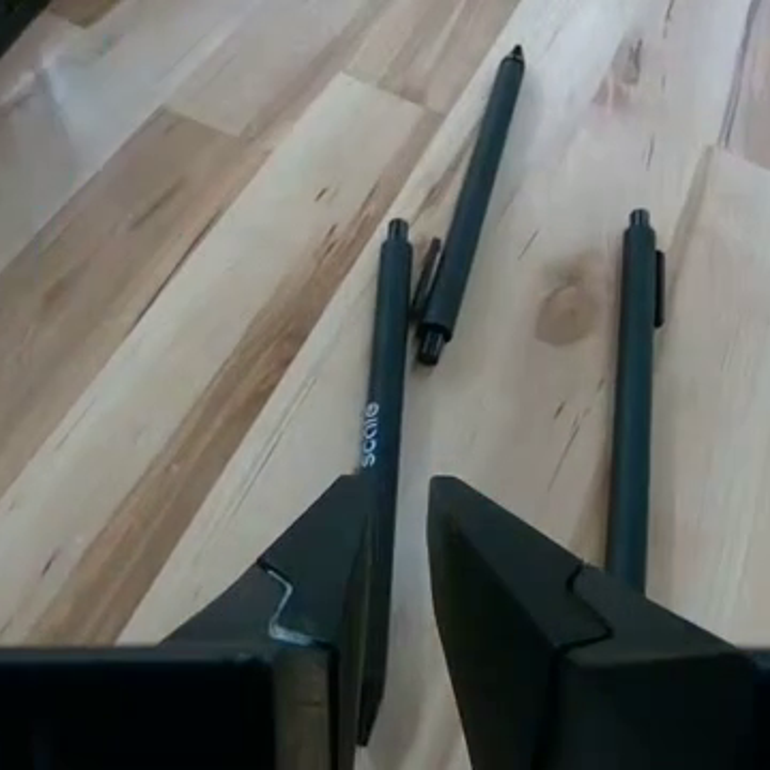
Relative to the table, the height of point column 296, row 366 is 0.0 centimetres.
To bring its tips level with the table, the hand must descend 6.7 centimetres.
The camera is 17.1 centimetres above the table.
